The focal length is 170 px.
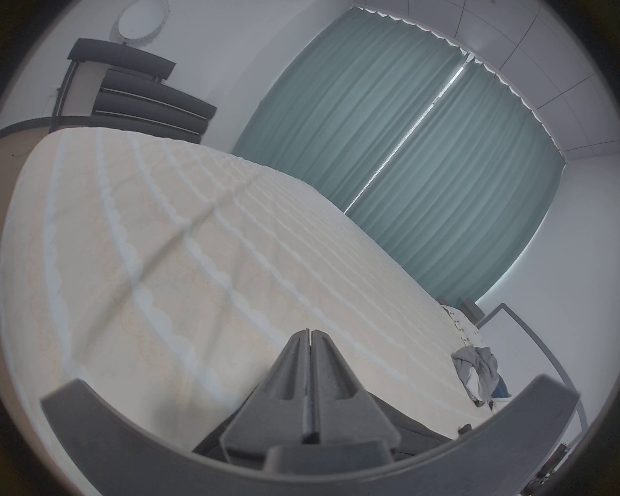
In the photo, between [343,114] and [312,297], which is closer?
[312,297]

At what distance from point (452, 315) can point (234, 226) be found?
5.141ft

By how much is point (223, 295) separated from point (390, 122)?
5.974ft

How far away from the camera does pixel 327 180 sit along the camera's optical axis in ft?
5.170

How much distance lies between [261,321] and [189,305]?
72 millimetres

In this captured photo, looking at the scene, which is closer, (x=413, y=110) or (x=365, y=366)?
(x=365, y=366)

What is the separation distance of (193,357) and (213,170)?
393mm

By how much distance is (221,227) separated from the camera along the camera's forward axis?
0.733ft

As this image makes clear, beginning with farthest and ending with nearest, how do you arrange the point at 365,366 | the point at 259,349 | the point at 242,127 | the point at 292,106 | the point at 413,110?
the point at 242,127 > the point at 292,106 > the point at 413,110 > the point at 365,366 > the point at 259,349

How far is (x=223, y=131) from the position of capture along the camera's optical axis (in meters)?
1.558

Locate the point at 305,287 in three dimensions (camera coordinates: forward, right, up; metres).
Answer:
(0.254, -0.006, -0.061)

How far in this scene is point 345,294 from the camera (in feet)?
1.025

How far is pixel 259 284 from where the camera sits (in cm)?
19.8

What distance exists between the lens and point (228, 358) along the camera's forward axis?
0.114m

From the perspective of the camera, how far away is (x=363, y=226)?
1.557 m

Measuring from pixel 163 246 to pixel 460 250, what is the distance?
1.941 meters

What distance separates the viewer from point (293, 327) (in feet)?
0.591

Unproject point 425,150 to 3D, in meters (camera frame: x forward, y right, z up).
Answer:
(1.183, 1.034, 0.878)

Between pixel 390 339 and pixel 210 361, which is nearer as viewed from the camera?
pixel 210 361

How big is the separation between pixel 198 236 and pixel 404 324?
1.596 ft

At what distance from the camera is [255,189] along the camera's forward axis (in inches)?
16.74

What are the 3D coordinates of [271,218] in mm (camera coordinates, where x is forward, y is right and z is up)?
(360, -84, 66)

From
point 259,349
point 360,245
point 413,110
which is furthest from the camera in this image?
point 413,110
